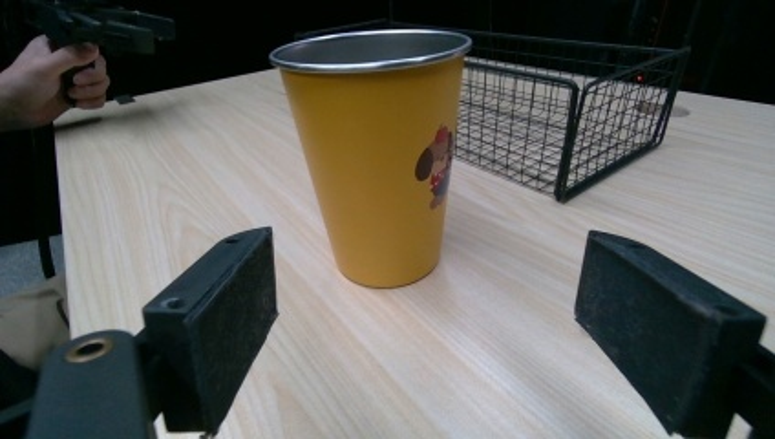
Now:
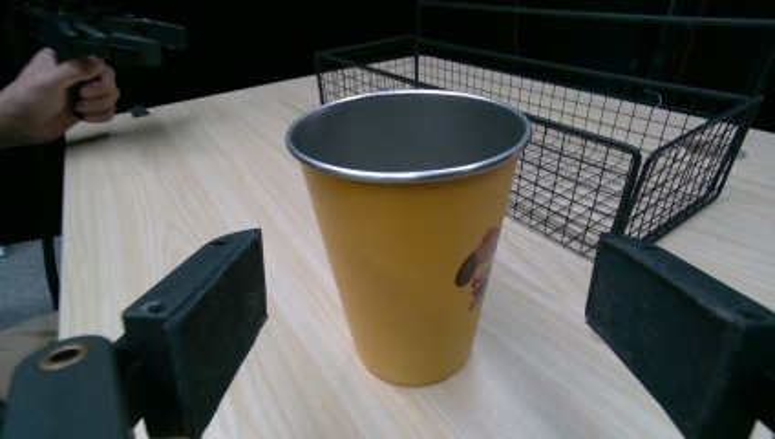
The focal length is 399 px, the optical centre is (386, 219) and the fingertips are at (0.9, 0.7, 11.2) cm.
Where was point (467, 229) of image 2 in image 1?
[421, 122]
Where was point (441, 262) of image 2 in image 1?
[402, 153]
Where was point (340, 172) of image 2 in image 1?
[314, 68]
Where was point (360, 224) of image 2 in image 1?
[333, 118]
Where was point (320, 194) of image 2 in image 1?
[298, 98]
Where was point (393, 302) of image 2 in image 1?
[365, 197]
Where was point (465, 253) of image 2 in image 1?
[421, 147]
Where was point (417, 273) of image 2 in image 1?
[383, 164]
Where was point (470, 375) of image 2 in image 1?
[438, 279]
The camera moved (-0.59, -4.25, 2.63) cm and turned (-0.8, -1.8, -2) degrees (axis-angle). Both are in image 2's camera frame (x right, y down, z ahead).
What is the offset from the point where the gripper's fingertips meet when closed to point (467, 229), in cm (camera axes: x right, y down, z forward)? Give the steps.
Same point in image 1: (421, 122)
Lens distortion: small
Without the rotation = (421, 122) rotated by (0.8, 1.8, 2) degrees = (437, 117)
Parallax in y = 117 − 229 = -112 px
Pixels from centre = 117 − 219 = -102 px
Depth = (focal length × move down − pixels from centre × move ahead) ÷ parallax = (399 × (-4.25) − (-102) × 2.63) ÷ (-112) = (-1695.75 − (-268.26)) ÷ (-112) = -1427.49 ÷ (-112) = 12.7 cm
Right of the camera = (x − centre x) × depth ÷ focal length = (467 − 386) × 12.7 ÷ 399 = 2.6 cm
Down from the camera = (y − centre y) × depth ÷ focal length = (229 − 219) × 12.7 ÷ 399 = 0.3 cm
Offset = (right, down, depth) − fingertips = (2.6, 0.3, 12.7) − (0.9, 0.7, 11.2) = (1.7, -0.4, 1.5) cm
Between the fingers? no
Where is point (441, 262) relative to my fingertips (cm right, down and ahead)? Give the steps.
Same point in image 1: (402, 153)
Lens distortion: small
Without the rotation = (402, 153) rotated by (0.8, 1.8, 2) degrees = (417, 148)
Parallax in y = 148 − 262 = -114 px
Pixels from centre = 148 − 219 = -71 px
Depth = (focal length × move down − pixels from centre × move ahead) ÷ parallax = (399 × (-4.25) − (-71) × 2.63) ÷ (-114) = (-1695.75 − (-186.73)) ÷ (-114) = -1509.02 ÷ (-114) = 13.2 cm
Right of the camera = (x − centre x) × depth ÷ focal length = (441 − 386) × 13.2 ÷ 399 = 1.8 cm
Down from the camera = (y − centre y) × depth ÷ focal length = (262 − 219) × 13.2 ÷ 399 = 1.4 cm
Offset = (right, down, depth) − fingertips = (1.8, 1.4, 13.2) − (0.9, 0.7, 11.2) = (0.9, 0.7, 2.0) cm
Between the fingers? no
